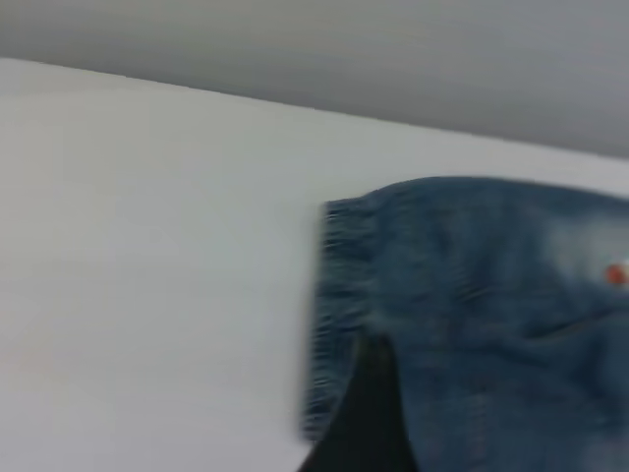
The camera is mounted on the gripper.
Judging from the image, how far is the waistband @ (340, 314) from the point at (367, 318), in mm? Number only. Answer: 24
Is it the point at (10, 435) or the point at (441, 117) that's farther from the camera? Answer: point at (441, 117)
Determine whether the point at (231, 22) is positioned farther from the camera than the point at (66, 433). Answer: Yes.
